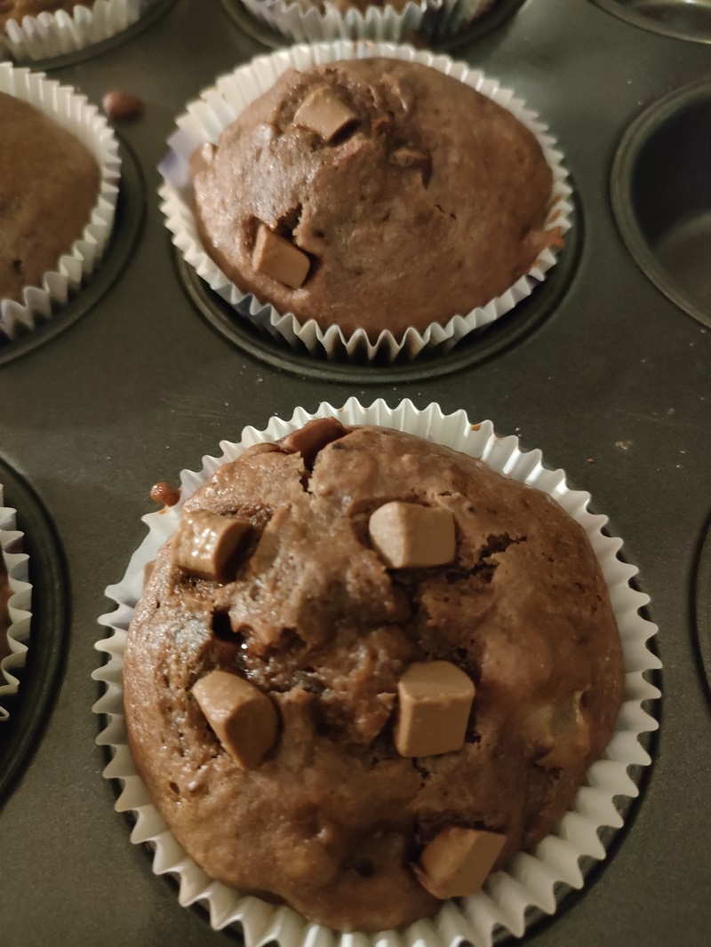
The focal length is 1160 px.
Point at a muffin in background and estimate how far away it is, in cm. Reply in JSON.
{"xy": [373, 199], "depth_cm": 19.4}
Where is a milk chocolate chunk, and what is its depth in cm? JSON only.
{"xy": [238, 716], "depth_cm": 14.3}
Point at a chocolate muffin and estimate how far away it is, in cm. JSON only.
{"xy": [367, 672], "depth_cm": 14.7}
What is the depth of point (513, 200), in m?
0.202
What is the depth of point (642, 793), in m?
0.161
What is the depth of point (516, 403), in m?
0.192
